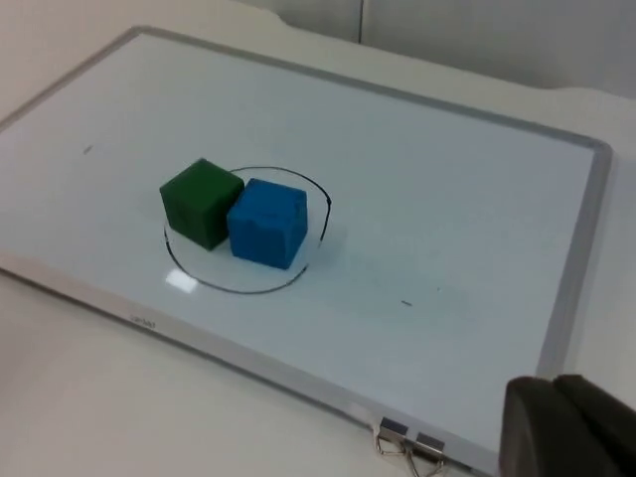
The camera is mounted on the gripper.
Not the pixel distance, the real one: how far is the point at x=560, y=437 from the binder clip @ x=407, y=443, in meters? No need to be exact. Approx. 0.32 meters.
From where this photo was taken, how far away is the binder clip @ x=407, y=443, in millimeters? Approx. 396 millimeters.
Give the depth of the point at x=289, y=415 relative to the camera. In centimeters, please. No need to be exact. Approx. 41 centimeters.
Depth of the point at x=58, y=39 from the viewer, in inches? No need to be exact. Approx. 30 inches.
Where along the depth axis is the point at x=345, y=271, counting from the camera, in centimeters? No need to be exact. Approx. 49 centimeters.
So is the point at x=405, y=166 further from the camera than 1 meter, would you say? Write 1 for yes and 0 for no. 0
